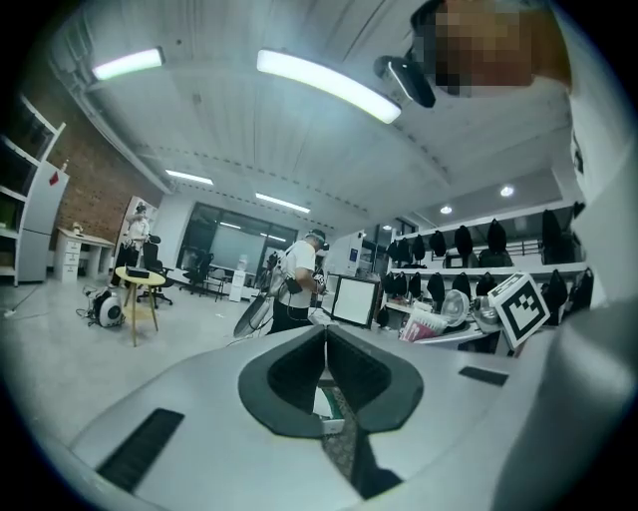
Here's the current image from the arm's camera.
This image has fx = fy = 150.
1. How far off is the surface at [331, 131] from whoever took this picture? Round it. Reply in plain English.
The camera sees the surface at [331, 131] at a depth of 5ft.
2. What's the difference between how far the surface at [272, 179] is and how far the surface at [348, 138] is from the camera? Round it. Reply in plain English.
The surface at [272, 179] is farther from the camera than the surface at [348, 138] by 4ft.
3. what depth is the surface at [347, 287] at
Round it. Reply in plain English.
The photo places the surface at [347, 287] at a depth of 5ft.
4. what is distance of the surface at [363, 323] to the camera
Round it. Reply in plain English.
As far as I can tell, the surface at [363, 323] is 4ft from the camera.
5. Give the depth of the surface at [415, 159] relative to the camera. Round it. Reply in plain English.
The distance from the camera to the surface at [415, 159] comes out to 5ft.
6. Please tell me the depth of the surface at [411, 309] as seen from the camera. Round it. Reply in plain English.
The estimated depth of the surface at [411, 309] from the camera is 4ft.
